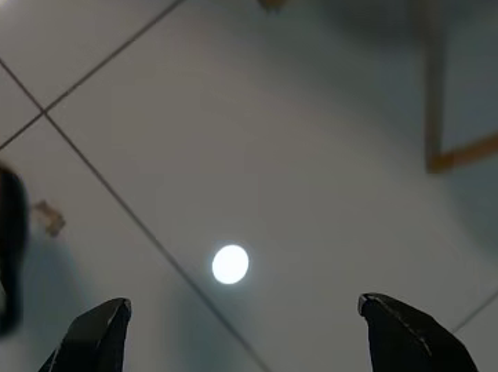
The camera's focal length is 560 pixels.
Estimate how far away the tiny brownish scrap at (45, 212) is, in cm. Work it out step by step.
True size ≈ 4.7 cm
Edges: (37, 201), (60, 232)
Apparent size = sqrt((60 - 37)^2 + (232 - 201)^2) = 39 px
Distance = focal length * true size / apparent size = 560 * 4.7 / 39 = 67.5 cm
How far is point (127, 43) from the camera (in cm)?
68.7
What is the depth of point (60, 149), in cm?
68.7
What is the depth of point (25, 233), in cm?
65.7
